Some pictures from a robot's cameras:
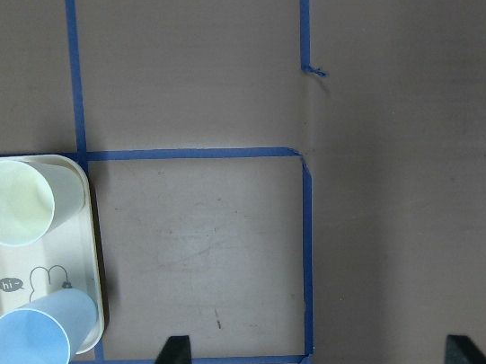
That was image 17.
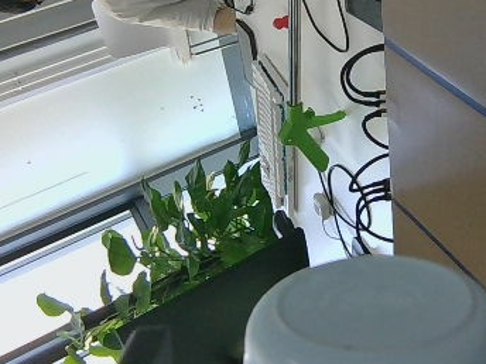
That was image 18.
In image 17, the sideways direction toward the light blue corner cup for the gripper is left.
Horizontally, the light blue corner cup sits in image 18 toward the right.
